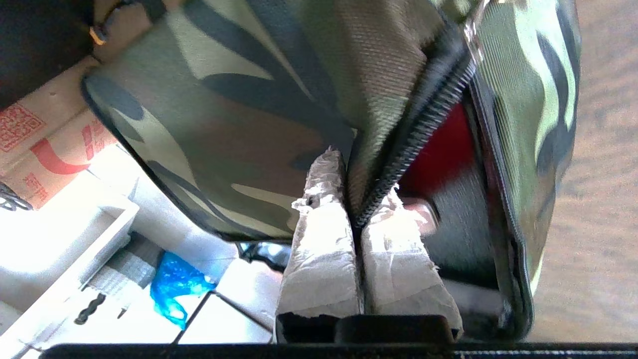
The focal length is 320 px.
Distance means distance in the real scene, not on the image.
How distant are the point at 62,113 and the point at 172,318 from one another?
1342 millimetres

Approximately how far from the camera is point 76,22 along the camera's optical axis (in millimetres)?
436

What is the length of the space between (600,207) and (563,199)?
0.030 metres

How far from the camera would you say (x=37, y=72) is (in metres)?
0.448

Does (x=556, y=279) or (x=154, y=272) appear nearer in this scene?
(x=556, y=279)

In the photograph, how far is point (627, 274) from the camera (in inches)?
13.66

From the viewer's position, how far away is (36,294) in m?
0.768

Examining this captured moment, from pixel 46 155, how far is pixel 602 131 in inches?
28.17

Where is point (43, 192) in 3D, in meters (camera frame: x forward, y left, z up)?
(0.604, 0.523, -0.020)

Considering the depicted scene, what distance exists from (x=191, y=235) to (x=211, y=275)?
1.686ft

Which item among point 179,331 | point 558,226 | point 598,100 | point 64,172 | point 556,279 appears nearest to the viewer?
point 598,100

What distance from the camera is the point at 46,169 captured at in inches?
21.75

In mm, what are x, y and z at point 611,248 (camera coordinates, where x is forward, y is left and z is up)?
(330, -306, -70)

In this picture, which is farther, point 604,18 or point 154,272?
point 154,272

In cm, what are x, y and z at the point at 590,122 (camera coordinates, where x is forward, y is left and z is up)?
(24.9, -21.4, 4.7)

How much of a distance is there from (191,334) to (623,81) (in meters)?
1.824

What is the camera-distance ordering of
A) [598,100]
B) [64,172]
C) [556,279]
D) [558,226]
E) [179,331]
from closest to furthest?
[598,100]
[558,226]
[556,279]
[64,172]
[179,331]

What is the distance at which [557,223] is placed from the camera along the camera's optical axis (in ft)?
1.119

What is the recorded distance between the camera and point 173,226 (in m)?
1.267

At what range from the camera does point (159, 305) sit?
5.038ft

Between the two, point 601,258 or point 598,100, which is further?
point 601,258

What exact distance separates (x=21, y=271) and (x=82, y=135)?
1.600 feet

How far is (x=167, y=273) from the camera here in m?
1.559
